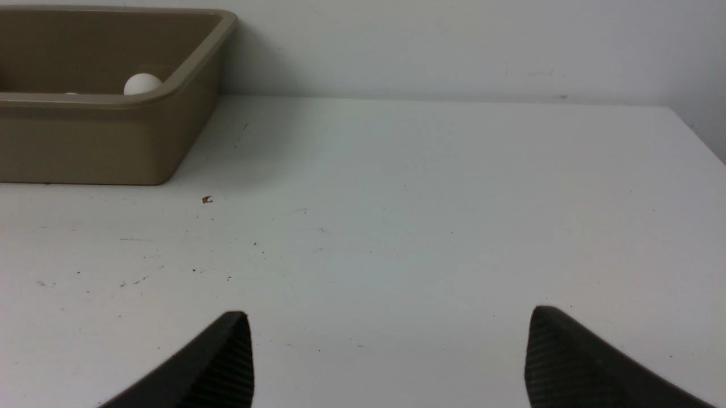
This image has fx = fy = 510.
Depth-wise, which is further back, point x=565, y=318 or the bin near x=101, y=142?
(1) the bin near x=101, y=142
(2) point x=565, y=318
(1) the bin near x=101, y=142

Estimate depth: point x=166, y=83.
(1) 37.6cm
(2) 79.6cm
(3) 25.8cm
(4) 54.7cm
(1) 37.6cm

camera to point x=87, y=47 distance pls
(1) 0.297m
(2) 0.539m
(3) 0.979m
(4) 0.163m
(2) 0.539m

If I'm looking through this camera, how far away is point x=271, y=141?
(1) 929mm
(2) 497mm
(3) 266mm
(2) 497mm

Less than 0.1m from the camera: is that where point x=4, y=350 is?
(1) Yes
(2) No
(2) No

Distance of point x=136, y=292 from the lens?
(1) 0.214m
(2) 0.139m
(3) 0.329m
(3) 0.329m

